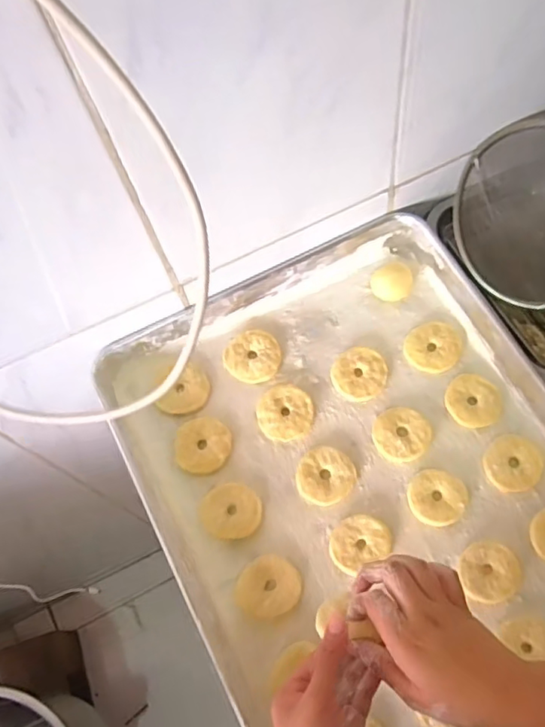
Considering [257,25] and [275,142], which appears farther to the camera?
[275,142]

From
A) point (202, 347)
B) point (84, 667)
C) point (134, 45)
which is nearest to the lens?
point (134, 45)

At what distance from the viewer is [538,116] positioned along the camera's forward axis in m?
0.659

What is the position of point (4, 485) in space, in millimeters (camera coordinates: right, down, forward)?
(-346, 169, 781)

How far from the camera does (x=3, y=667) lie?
3.549 ft

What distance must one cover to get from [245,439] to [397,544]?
0.191 meters

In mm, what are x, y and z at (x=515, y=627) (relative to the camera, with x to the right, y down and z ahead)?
(227, 249, 488)

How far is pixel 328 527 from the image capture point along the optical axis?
558mm

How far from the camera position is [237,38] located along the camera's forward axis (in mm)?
446

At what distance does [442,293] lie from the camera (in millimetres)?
667

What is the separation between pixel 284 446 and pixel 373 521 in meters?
0.123

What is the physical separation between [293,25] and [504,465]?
0.419 metres

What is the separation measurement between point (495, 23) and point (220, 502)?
50.7cm

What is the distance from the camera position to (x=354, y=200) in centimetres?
63.3

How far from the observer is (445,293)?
26.21 inches

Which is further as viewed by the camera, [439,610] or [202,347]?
[202,347]

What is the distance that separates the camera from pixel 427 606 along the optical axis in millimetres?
374

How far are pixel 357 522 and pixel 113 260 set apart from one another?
33.5cm

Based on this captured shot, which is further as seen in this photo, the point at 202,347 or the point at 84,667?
the point at 84,667

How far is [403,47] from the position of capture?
51.9 centimetres

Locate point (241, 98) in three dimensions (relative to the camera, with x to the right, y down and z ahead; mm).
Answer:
(-19, -192, 483)

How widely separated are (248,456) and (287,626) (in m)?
0.175

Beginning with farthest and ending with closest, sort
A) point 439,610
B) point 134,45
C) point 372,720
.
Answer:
point 372,720
point 134,45
point 439,610
